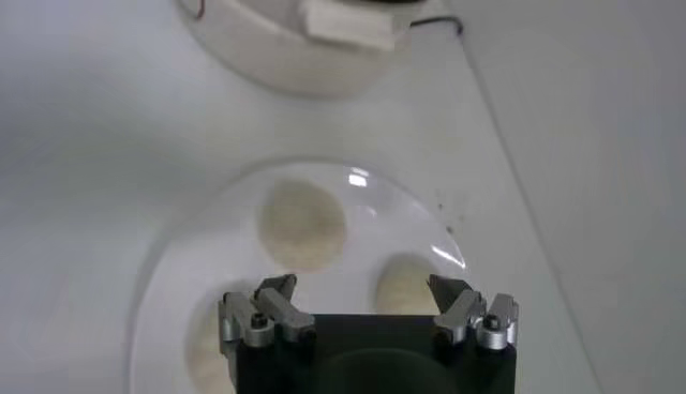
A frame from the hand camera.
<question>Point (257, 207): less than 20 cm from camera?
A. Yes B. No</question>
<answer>B. No</answer>
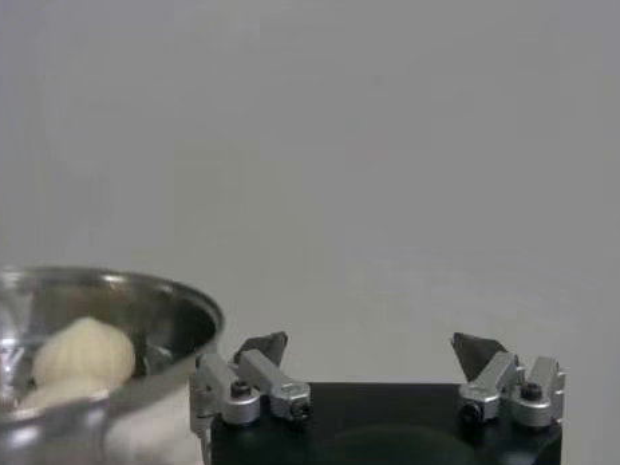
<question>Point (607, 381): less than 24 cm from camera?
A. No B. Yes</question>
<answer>A. No</answer>
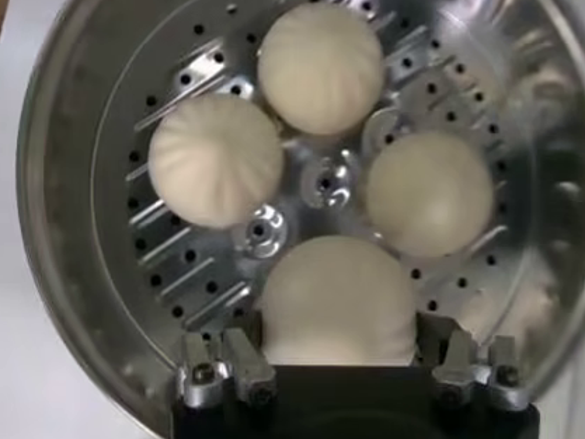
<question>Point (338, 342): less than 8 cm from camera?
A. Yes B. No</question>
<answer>B. No</answer>
